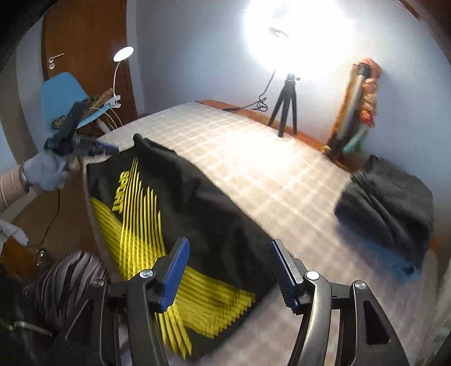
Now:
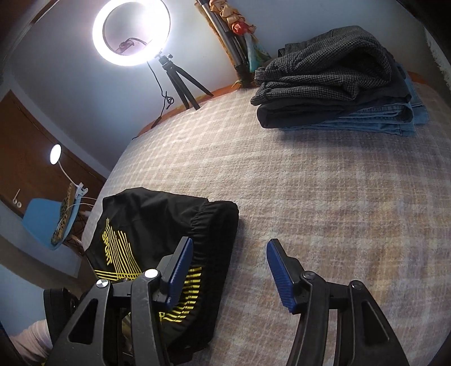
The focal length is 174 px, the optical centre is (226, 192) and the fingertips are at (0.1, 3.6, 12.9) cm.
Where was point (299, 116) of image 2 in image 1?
[357, 226]
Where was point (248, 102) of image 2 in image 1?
[325, 173]
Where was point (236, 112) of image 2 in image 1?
[313, 173]
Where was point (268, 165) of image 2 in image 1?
[321, 242]
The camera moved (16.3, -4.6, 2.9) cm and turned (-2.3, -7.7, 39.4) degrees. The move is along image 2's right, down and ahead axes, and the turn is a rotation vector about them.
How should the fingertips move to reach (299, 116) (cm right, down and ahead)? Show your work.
In image 1: (357, 226)
Lens distortion: too large to triangulate
Depth by eye: about 15.6 cm
Right of the camera: about 7.6 cm
Down from the camera: about -7.9 cm
From the fingertips = (right, down, depth) - fingertips = (7.6, -7.9, 15.6) - (0.1, 3.6, 12.9) = (7.5, -11.5, 2.7) cm
Would closing now pinch that exact spot? no
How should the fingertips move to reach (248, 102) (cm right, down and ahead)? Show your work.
In image 1: (325, 173)
Lens distortion: too large to triangulate
Depth by eye: about 28.1 cm
Right of the camera: about 4.0 cm
Down from the camera: about -16.3 cm
From the fingertips = (right, down, depth) - fingertips = (4.0, -16.3, 28.1) - (0.1, 3.6, 12.9) = (3.9, -19.9, 15.2) cm
Would closing now pinch that exact spot? no
